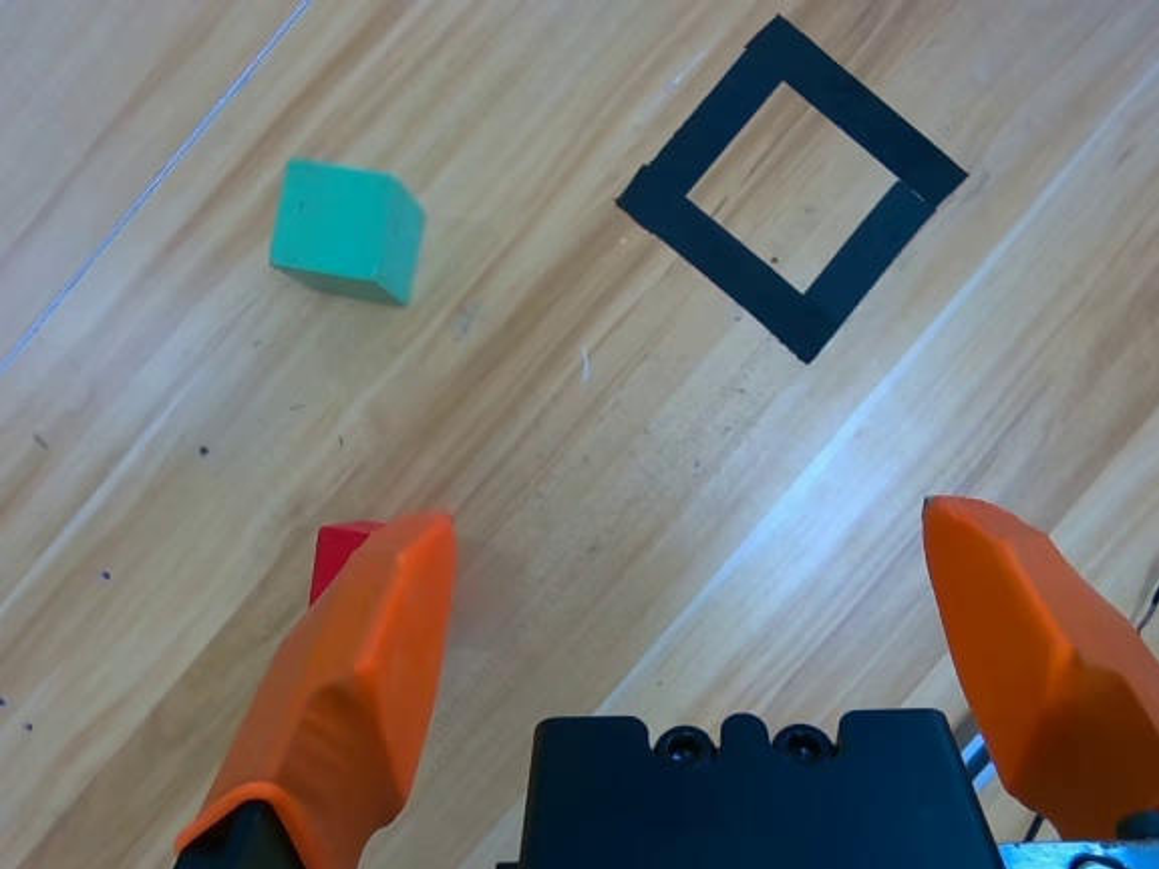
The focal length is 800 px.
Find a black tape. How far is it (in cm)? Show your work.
Position in the image: (779, 55)
Edges: (697, 108), (887, 267)
Apparent size = √((887 − 697)² + (267 − 108)²) = 248 px
Real size ≈ 10.2 cm
Distance from the camera = focal length × real size ÷ apparent size = 800 × 10.2 ÷ 248 = 32.9 cm
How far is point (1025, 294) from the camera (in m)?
0.320
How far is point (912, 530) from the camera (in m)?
0.321
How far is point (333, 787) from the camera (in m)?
0.091
